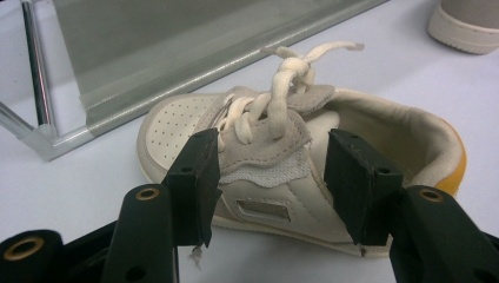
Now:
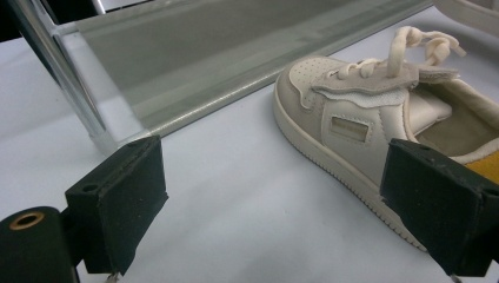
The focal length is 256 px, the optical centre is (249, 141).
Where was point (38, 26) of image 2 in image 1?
out of view
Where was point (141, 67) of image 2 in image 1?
[102, 46]
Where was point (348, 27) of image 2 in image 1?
out of view
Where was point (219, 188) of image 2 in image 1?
hidden
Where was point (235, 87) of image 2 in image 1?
[189, 78]
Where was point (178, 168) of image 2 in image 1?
[109, 171]
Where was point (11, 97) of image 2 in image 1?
out of view
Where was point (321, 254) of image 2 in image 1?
out of view
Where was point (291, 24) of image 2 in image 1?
out of view
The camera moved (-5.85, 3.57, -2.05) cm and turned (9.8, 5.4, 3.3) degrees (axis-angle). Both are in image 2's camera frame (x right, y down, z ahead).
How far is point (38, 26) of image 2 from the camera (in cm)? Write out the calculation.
Same point in image 1: out of view, so can't triangulate
Depth by eye ≈ 11.9 cm
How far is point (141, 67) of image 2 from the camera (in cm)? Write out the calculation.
Same point in image 1: (102, 46)
Lens distortion: small
Without the rotation = (102, 46) rotated by (-9.8, -5.4, -3.3) degrees = (72, 98)
Disparity in x = 72 − 141 = -69 px
Pixels from centre = 72 − 249 = -177 px
Depth = (focal length × move right − pixels from centre × move ahead) / disparity = (256 × (-5.85) − (-177) × (-2.05)) / (-69) = (-1497.6 − 362.85) / (-69) = -1860.45 / (-69) = 27.0 cm
